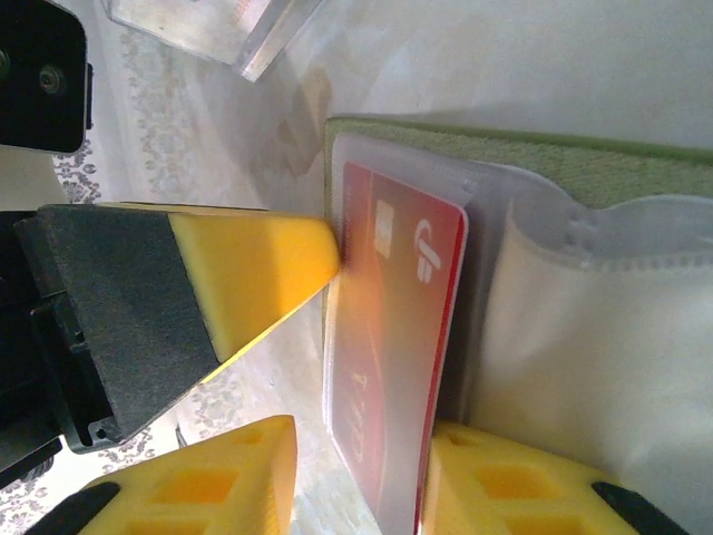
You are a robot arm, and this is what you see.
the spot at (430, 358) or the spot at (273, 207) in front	the spot at (430, 358)
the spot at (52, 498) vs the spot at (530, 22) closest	the spot at (530, 22)
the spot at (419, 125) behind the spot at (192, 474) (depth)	0.024 metres
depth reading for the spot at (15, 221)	0.108 metres
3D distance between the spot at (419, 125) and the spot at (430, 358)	0.049 metres
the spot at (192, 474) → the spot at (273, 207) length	0.116 metres
